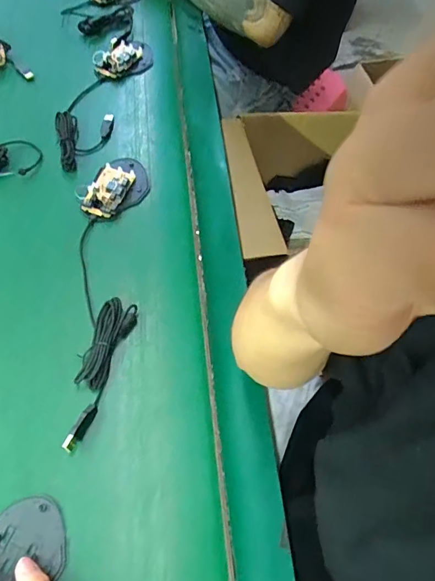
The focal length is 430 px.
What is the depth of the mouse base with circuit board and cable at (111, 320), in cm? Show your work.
Edge pixels: (113, 161), (85, 435)
Physical size: about 32.4 cm
Size in the image = sqrt((113 - 85)^2 + (435 - 161)^2) = 275 px
Depth = focal length * physical size / size in the image = 430 * 32.4 / 275 = 50.7 cm
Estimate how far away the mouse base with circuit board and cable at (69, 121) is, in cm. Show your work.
Edge pixels: (143, 43), (62, 169)
Physical size: about 23.3 cm
Size in the image = sqrt((143 - 62)^2 + (169 - 43)^2) = 150 px
Depth = focal length * physical size / size in the image = 430 * 23.3 / 150 = 66.8 cm
